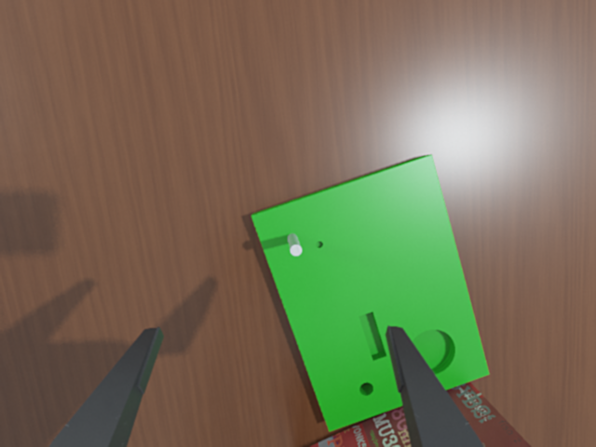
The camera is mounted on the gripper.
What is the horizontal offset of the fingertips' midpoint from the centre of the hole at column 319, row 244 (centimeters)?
Around 3.4 cm.
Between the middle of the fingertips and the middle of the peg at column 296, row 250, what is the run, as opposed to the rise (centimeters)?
Around 1.8 cm.
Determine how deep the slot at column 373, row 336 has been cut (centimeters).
Around 0.8 cm.
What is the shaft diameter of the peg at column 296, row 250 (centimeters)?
Around 0.7 cm.
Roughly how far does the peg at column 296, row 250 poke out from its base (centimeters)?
Around 3.9 cm.
